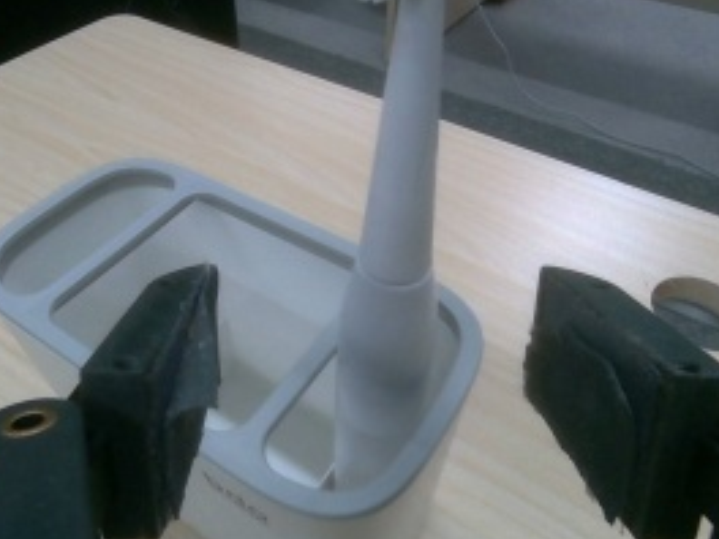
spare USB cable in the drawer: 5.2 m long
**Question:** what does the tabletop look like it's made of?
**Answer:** light wood or wood laminate

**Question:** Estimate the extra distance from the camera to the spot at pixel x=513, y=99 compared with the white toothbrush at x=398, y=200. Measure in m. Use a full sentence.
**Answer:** Subtracting the depth of the white toothbrush at x=398, y=200 from that of the spot at pixel x=513, y=99 gives 1.573 metres.

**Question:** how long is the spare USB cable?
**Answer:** 5.2 m

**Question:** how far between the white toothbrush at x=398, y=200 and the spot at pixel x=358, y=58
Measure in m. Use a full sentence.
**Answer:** Going straight from the white toothbrush at x=398, y=200 to the spot at pixel x=358, y=58 covers 1.784 metres.

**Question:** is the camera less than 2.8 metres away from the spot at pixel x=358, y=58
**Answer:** Yep.

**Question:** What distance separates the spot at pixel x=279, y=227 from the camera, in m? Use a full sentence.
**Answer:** The distance between the camera and the spot at pixel x=279, y=227 comes out to 0.191 metres.

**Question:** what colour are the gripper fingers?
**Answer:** black, maybe very dark green

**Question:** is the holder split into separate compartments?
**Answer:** yes, it is

